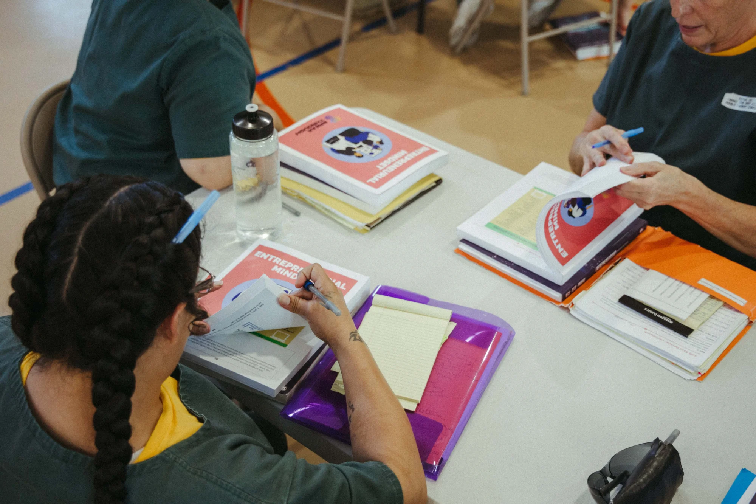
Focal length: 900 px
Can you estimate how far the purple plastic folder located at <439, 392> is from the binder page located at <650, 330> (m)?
Around 0.36m.
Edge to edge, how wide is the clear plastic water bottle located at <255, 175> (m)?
Around 0.08m.
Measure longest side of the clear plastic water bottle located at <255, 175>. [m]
Around 0.22m.
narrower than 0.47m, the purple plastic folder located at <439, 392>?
Yes.
